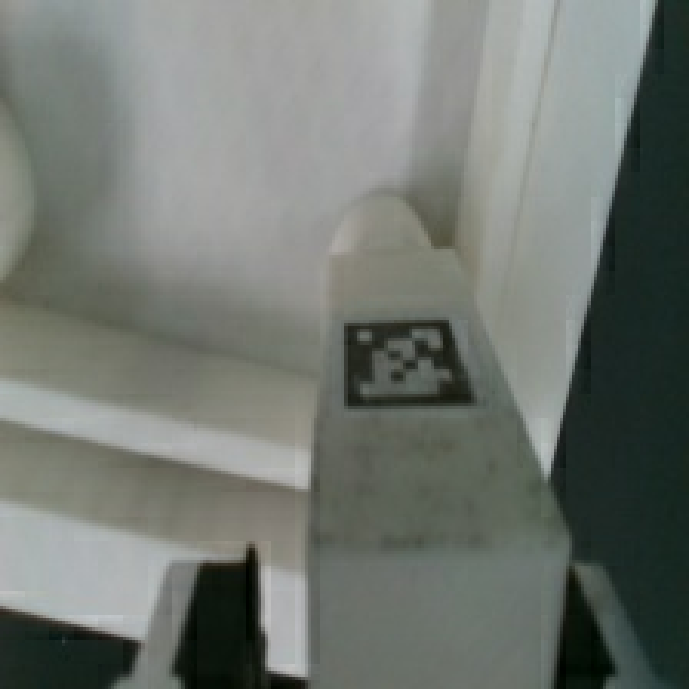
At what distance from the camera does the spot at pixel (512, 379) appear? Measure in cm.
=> Around 12.4 centimeters
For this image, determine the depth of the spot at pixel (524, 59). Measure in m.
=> Around 0.109 meters
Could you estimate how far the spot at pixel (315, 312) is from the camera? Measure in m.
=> Around 0.144 meters
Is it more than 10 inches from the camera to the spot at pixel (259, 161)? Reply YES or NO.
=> NO
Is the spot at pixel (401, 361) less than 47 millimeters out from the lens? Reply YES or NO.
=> NO
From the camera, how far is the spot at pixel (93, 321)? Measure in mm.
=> Around 143 millimeters
